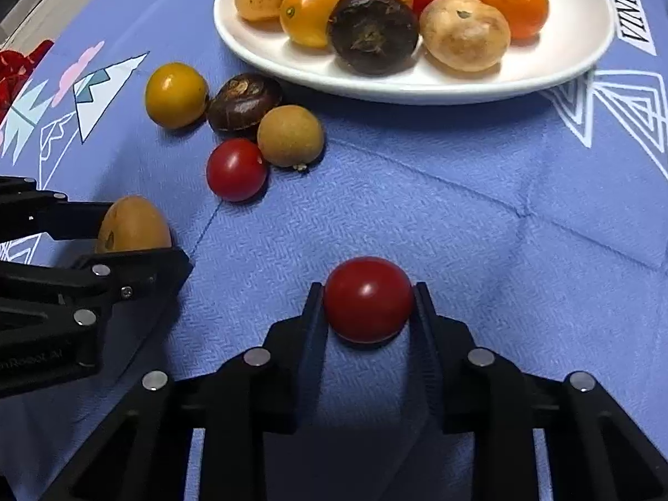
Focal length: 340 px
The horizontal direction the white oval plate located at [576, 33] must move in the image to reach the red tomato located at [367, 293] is left.
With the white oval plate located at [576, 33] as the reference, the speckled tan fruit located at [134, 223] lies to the left in the picture.
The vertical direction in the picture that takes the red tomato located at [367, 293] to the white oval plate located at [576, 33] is up.
